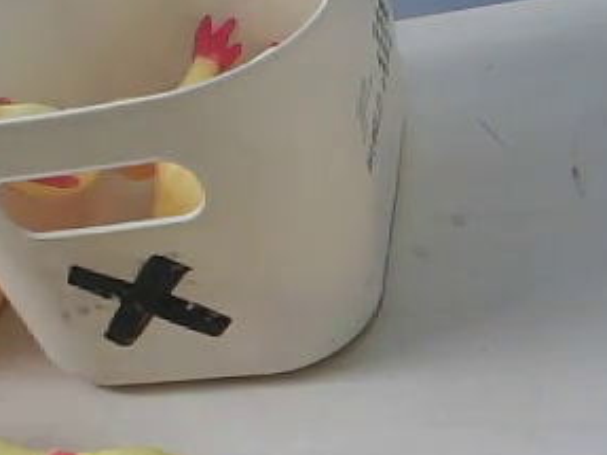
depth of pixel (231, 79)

Approx. 329 millimetres

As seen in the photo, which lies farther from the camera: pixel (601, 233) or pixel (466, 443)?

Pixel (601, 233)

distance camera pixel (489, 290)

Approx. 434 millimetres

